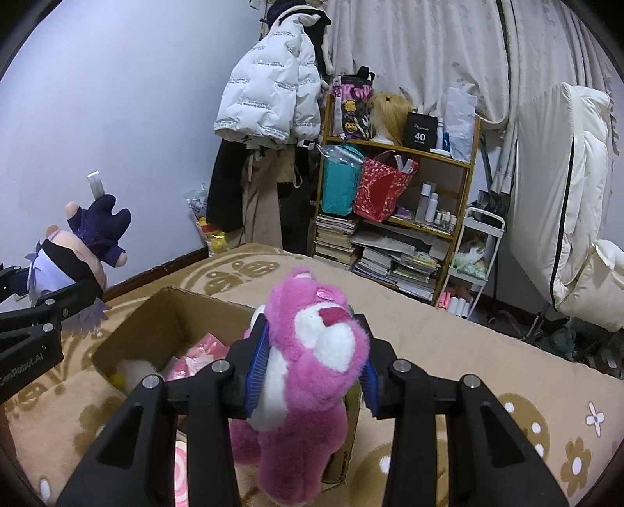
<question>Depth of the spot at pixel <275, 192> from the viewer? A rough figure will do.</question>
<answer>Roughly 1143 millimetres.</answer>
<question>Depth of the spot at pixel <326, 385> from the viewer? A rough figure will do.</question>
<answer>Roughly 78 millimetres.</answer>
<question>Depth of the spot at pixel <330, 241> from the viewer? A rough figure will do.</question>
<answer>Roughly 1184 millimetres.</answer>
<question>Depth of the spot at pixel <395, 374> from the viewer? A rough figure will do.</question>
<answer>Roughly 70 millimetres.</answer>
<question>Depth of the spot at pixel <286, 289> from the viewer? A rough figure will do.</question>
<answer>Roughly 115 millimetres.</answer>
